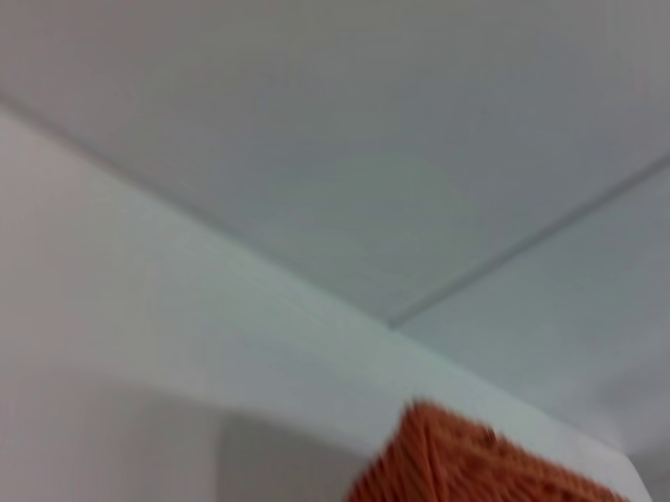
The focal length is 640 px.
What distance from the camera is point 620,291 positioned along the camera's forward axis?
53.5 cm

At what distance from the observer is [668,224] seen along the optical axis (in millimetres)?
473

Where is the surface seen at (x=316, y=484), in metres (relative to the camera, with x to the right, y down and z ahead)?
(-0.006, 0.119, 0.329)

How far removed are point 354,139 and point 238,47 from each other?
0.085 m

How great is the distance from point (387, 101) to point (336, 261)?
132mm

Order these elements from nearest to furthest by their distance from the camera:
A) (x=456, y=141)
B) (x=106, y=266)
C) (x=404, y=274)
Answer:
(x=106, y=266)
(x=456, y=141)
(x=404, y=274)

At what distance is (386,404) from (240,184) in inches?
7.25

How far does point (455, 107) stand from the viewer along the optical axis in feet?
1.131

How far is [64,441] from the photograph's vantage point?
0.231 m

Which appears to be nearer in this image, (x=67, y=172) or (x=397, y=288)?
(x=67, y=172)

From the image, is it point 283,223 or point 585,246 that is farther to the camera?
point 585,246

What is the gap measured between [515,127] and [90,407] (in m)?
0.265

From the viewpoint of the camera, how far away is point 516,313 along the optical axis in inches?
20.90

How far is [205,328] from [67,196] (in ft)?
0.303

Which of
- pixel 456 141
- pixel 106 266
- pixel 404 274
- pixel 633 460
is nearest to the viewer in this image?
pixel 106 266

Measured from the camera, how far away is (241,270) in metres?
0.385

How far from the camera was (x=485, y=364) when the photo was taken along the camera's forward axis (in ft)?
1.945

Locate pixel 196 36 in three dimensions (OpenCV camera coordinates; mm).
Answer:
(-59, -97, 287)

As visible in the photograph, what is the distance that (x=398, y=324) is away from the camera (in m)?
0.511

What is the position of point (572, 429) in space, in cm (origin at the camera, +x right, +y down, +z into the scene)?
(28.8, 20.8, 76.0)

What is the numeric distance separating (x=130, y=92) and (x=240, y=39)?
0.192 ft

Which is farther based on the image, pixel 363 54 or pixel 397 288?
pixel 397 288

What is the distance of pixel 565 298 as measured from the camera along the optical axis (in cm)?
52.6
